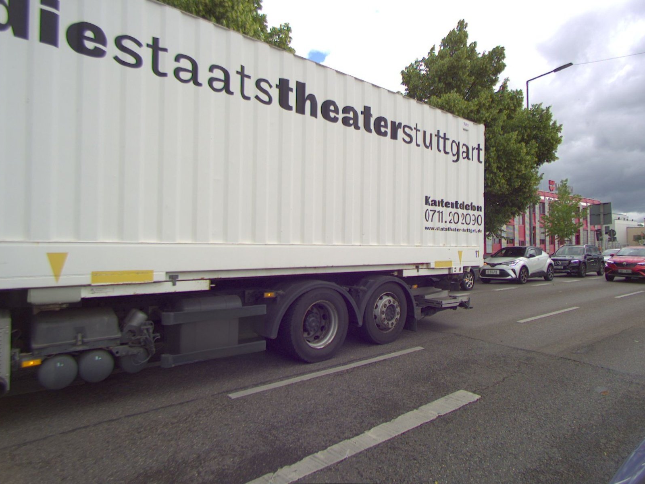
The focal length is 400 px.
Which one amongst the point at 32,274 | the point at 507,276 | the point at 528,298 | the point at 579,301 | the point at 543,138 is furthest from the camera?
the point at 543,138

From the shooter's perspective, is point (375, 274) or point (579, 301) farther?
point (579, 301)

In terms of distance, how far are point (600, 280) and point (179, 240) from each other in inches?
708

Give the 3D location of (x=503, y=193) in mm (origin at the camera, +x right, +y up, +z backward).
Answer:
(8210, 2109, -17765)

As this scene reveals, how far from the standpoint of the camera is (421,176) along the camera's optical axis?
632 cm

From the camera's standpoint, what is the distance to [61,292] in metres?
3.39

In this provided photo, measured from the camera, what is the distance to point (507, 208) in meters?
19.9

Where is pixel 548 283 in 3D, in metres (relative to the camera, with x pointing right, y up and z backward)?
(8.52, -1.51, -14.76)

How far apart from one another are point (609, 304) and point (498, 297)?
2.53 m

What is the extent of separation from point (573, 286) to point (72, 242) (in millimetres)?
15107

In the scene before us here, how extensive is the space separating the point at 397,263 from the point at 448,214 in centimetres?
148

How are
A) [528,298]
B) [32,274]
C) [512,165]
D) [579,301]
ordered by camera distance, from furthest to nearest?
[512,165]
[528,298]
[579,301]
[32,274]

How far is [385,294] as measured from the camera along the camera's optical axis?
6008mm

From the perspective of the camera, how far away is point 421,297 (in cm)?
717

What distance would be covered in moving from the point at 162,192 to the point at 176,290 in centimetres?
94

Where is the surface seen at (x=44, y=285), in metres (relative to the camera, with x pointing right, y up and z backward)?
(-2.26, -0.34, -3.36)

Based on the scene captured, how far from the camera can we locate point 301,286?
16.6 ft

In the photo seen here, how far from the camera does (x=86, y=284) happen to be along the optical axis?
3510mm

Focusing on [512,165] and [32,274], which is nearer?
[32,274]

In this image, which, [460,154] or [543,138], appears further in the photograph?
[543,138]

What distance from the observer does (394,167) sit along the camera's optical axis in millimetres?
5957

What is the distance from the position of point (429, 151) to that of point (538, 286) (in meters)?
9.73

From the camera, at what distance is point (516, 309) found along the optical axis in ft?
29.1
